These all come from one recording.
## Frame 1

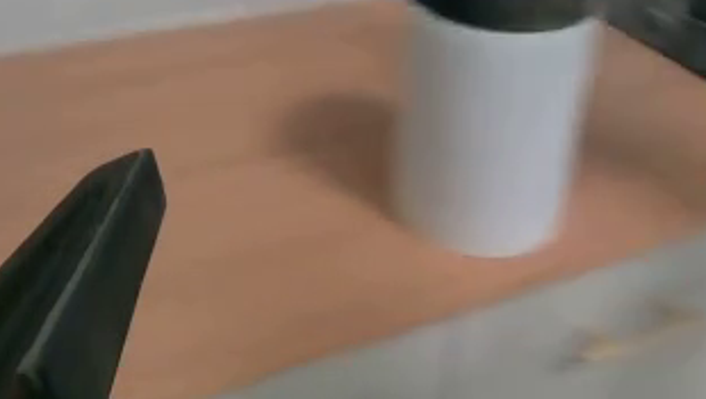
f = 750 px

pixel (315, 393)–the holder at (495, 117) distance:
24 cm
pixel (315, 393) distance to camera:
55 cm
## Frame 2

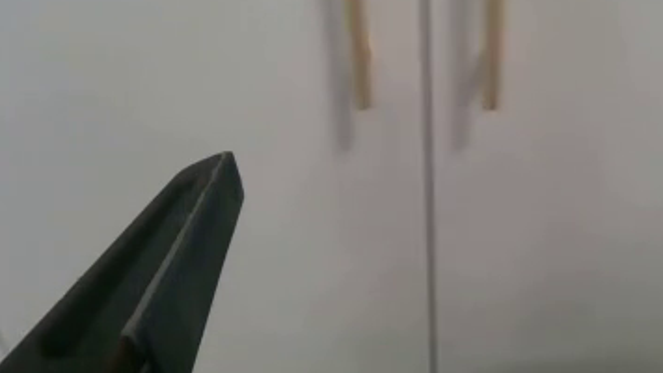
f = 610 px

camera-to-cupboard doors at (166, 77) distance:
41 cm
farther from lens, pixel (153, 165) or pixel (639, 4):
pixel (153, 165)
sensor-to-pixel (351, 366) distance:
57 cm
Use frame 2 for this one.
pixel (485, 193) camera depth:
44 cm
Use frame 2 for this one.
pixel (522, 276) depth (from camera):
48 cm
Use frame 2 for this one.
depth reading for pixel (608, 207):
43 cm
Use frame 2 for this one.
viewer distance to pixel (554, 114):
39 cm
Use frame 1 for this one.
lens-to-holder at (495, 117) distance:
53 cm
